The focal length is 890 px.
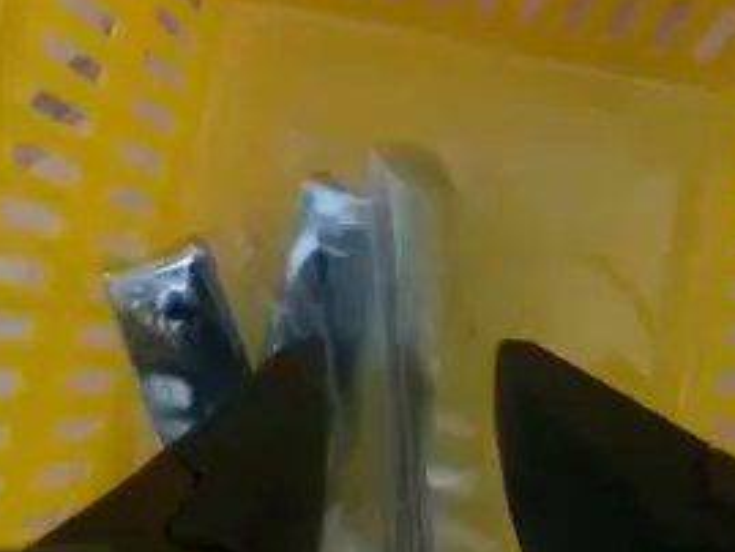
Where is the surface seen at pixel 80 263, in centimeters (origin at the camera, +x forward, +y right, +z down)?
(12.1, -4.0, -0.2)

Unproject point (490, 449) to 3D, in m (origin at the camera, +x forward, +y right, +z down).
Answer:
(0.130, 0.018, 0.025)

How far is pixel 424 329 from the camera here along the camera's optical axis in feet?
0.393

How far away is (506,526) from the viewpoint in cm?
12.9

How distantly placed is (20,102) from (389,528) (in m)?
0.070

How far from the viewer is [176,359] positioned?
0.113 meters

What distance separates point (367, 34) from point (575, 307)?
0.056 meters

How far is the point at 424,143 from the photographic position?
14.3 cm

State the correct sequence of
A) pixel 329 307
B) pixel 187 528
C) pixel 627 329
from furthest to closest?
1. pixel 627 329
2. pixel 329 307
3. pixel 187 528

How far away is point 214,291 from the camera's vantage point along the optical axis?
0.116 meters

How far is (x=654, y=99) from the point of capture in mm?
143

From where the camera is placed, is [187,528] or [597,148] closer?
[187,528]

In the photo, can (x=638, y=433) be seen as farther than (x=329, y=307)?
No

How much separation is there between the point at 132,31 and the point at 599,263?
0.079m

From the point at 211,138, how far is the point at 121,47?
0.029 m

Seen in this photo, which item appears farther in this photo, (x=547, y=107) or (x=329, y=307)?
(x=547, y=107)

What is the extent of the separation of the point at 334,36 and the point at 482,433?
0.222 feet

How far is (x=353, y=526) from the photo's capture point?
0.381 ft

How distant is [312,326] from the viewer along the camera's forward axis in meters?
0.121

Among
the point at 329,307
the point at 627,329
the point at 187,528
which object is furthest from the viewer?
the point at 627,329

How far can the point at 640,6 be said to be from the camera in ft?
0.416

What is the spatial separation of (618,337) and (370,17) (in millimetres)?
65

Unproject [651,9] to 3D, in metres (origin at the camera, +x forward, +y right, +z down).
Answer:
(0.127, 0.041, -0.039)
